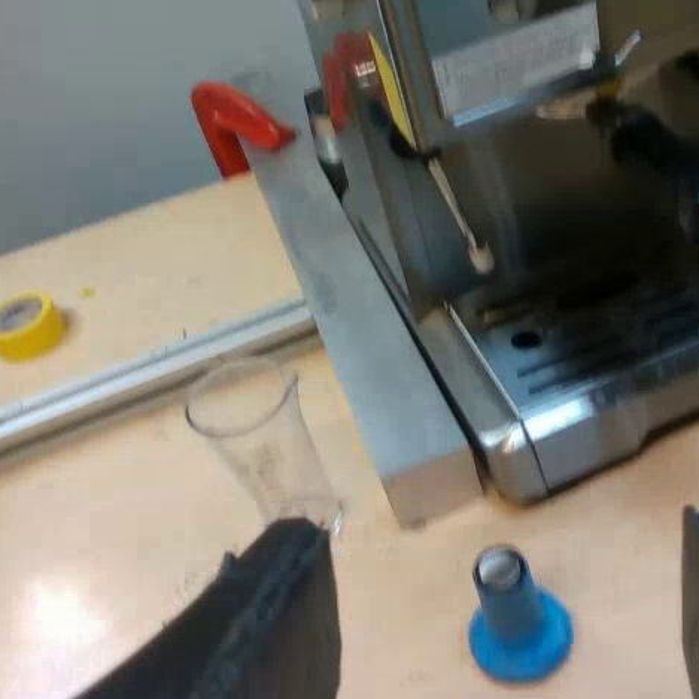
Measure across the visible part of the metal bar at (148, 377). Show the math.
Actual size ≈ 2.7 cm
Opposite edges: (141, 358), (155, 394)
Size in pixels = √((155 − 141)² + (394 − 358)²) = 39 px
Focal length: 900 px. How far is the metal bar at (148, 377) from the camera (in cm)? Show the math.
Distance from the camera = focal length × actual size / size in pixels = 900 × 2.7 / 39 = 62.3 cm
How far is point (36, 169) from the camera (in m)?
0.836
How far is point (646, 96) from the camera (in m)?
0.523
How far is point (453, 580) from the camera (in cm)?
48.2
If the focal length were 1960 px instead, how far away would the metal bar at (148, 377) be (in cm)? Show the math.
Distance from the camera = focal length × actual size / size in pixels = 1960 × 2.7 / 39 = 135.7 cm
